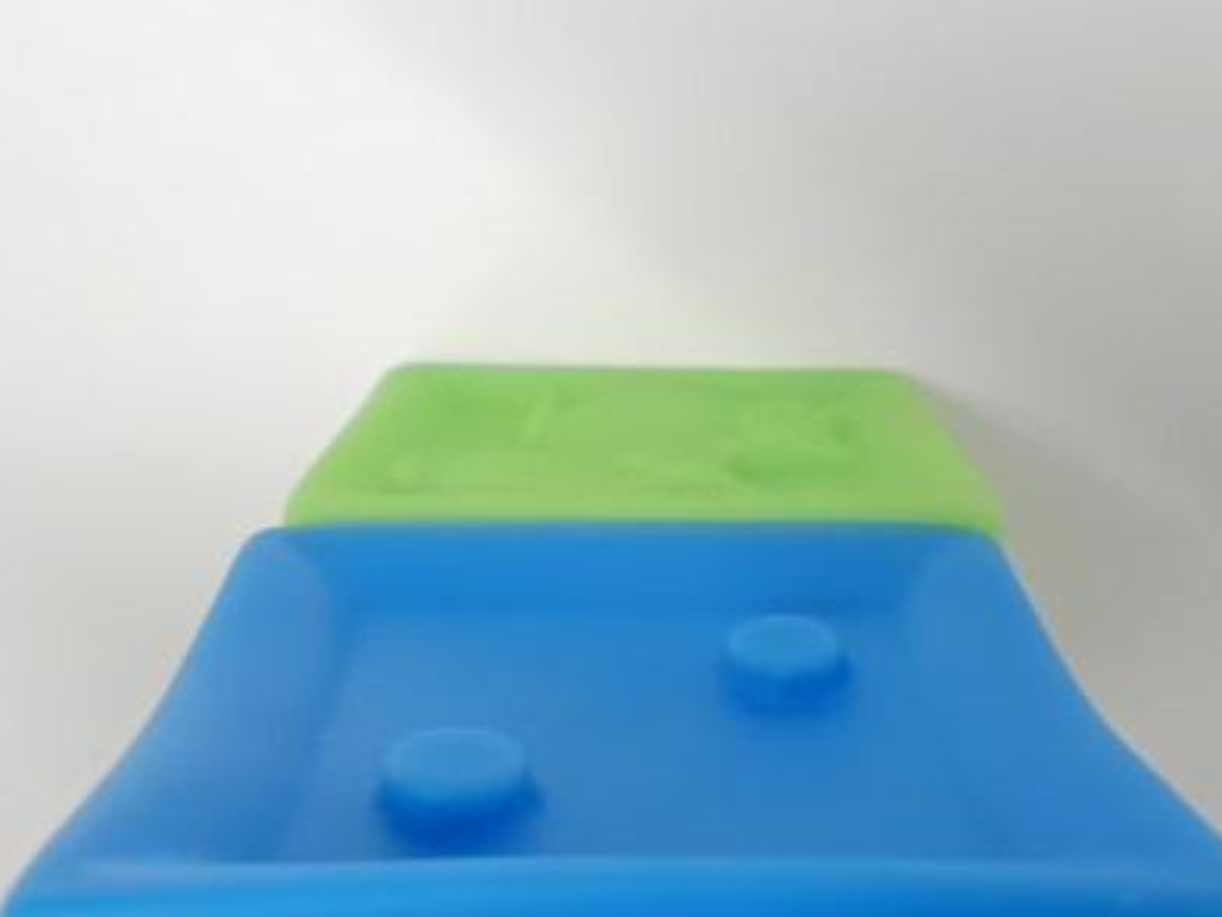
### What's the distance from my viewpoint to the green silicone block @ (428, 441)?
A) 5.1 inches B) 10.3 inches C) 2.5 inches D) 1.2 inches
A) 5.1 inches

